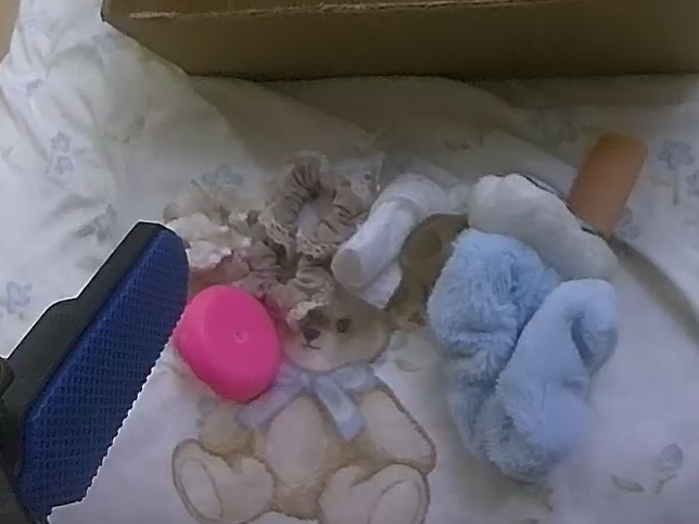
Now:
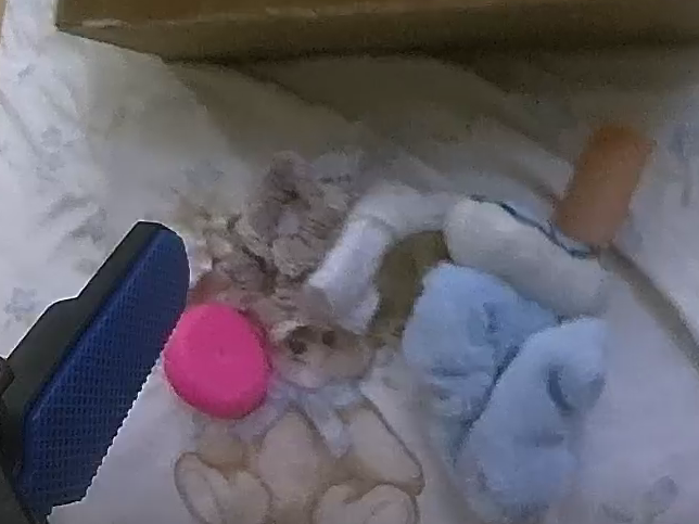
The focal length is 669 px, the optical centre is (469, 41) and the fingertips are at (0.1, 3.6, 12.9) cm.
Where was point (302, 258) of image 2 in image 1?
[326, 241]
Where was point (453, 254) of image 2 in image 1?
[478, 224]
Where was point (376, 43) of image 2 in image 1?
[390, 67]
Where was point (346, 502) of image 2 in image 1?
[355, 484]
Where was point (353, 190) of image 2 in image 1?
[375, 186]
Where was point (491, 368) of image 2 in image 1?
[513, 326]
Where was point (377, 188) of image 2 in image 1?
[400, 179]
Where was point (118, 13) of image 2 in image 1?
[167, 7]
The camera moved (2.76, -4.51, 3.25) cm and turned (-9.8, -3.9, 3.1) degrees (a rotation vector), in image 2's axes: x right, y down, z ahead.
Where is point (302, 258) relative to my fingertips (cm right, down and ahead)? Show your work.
In image 1: (326, 241)
Lens distortion: large, but it has little effect on this depth
With the camera's turn undone = (326, 241) rotated by (9.8, 3.9, -3.1) degrees = (385, 126)
Shift in y = 126 − 258 = -132 px
Pixels from centre = 126 − 41 = 85 px
Depth = (focal length × move down − pixels from centre × move ahead) / shift = (669 × (-4.51) − 85 × 3.25) / (-132) = (-3017.19 − 276.25) / (-132) = -3293.44 / (-132) = 25.0 cm
Right of the camera ≈ -6.6 cm
Down from the camera ≈ 8.6 cm
From the fingertips = (right, down, depth) − fingertips = (-6.6, 8.6, 25.0) − (0.1, 3.6, 12.9) = (-6.7, 5.0, 12.1) cm
Between the fingers? no
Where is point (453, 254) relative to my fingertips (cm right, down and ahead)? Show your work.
In image 1: (478, 224)
Lens distortion: small
With the camera's turn undone = (478, 224) rotated by (9.8, 3.9, -3.1) degrees = (529, 104)
Shift in y = 104 − 254 = -150 px
Pixels from centre = 104 − 41 = 63 px
Depth = (focal length × move down − pixels from centre × move ahead) / shift = (669 × (-4.51) − 63 × 3.25) / (-150) = (-3017.19 − 204.75) / (-150) = -3221.94 / (-150) = 21.5 cm
Right of the camera ≈ -0.5 cm
Down from the camera ≈ 7.1 cm
From the fingertips = (right, down, depth) − fingertips = (-0.5, 7.1, 21.5) − (0.1, 3.6, 12.9) = (-0.6, 3.5, 8.6) cm
Between the fingers? no
